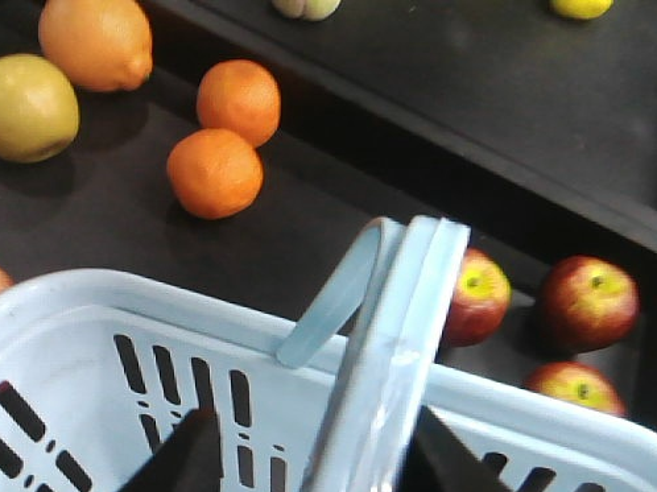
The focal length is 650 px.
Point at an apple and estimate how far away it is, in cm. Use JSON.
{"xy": [480, 297], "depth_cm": 47.6}
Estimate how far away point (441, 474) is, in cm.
9.3
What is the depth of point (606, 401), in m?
0.45
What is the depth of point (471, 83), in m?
0.71
